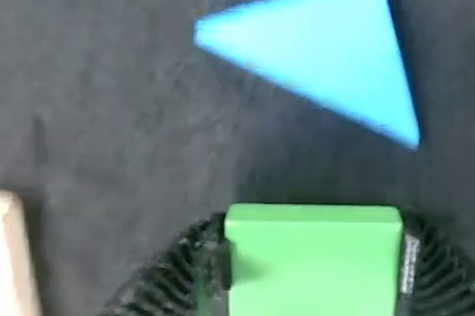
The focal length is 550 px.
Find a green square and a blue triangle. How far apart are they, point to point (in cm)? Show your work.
Green square: at (312, 292), depth: about 12.3 cm
Blue triangle: at (316, 51), depth: about 10.2 cm
Gap in the image plane: about 5.0 cm
Depth gap = 12.3 - 10.2 = 2.1 cm
Distance = sqrt(gap in the image plane^2 + depth gap^2) = sqrt(5.0^2 + 2.1^2) = 5.4 cm
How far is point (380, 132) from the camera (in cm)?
11.9
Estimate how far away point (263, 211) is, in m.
0.119
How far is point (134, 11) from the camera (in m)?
0.108
